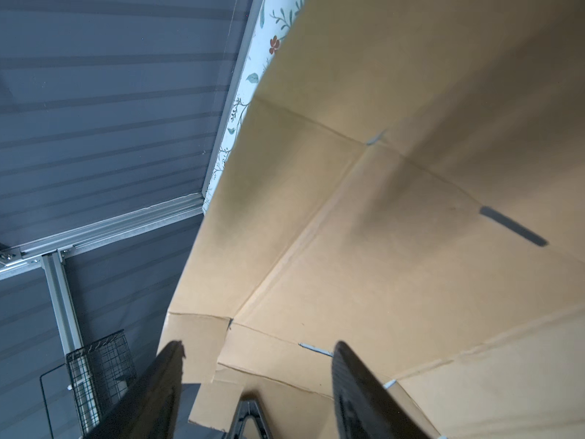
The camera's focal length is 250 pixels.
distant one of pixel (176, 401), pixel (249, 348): Pixel (249, 348)
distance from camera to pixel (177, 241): 0.655 m
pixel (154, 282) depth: 0.590 m
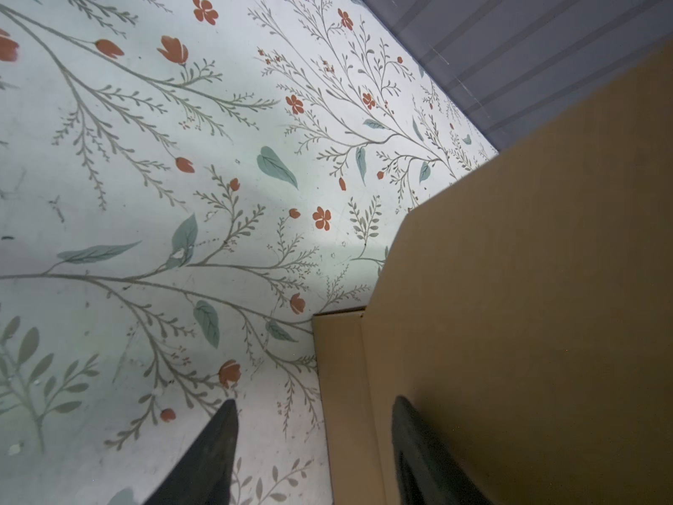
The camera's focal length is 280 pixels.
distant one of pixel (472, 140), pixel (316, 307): Pixel (472, 140)
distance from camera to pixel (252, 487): 0.138 m
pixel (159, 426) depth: 0.118 m
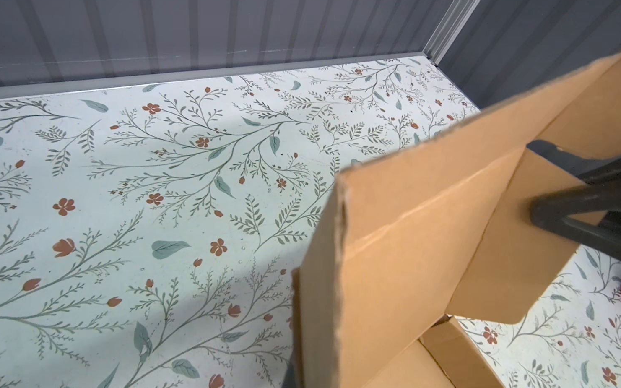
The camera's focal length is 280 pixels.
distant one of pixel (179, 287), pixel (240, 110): Pixel (240, 110)
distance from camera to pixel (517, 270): 0.189 m
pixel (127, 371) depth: 0.209 m
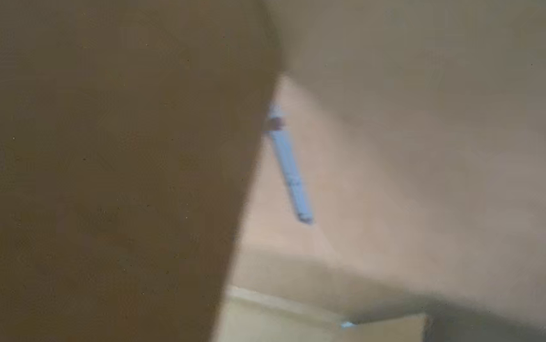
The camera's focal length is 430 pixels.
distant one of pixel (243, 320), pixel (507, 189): Pixel (243, 320)
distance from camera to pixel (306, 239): 0.100 m
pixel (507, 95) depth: 0.054 m
